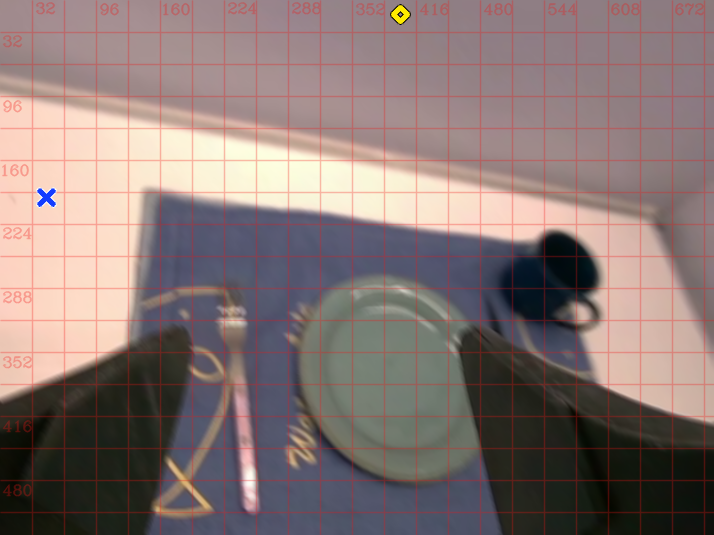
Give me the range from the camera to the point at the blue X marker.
approximately 47.9 centimeters

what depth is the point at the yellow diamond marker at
approximately 53.1 centimeters

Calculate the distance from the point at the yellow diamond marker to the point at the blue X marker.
approximately 41.0 centimeters

